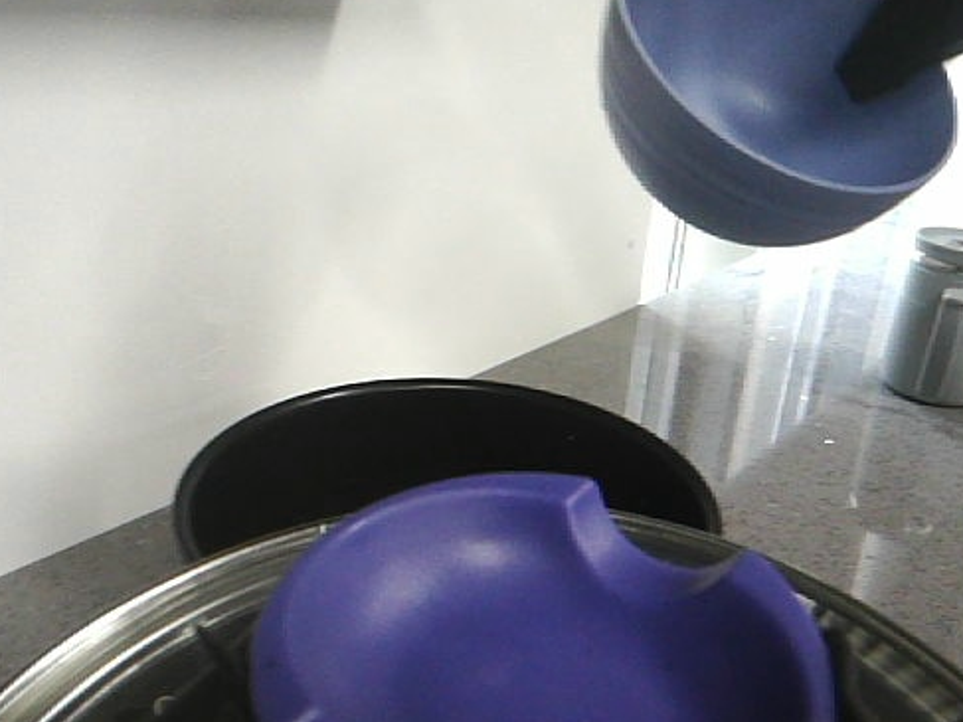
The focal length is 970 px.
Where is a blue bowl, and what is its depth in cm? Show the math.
Pixel: (740, 99)
Edge pixels: (606, 108), (954, 108)
Size in the image = 954 − 606 = 348 px
Real size ≈ 14.1 cm
Distance from the camera = focal length × real size ÷ size in the image = 970 × 14.1 ÷ 348 = 39.3 cm
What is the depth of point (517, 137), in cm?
68.7
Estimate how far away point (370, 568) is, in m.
0.120
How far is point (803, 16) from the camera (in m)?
0.424
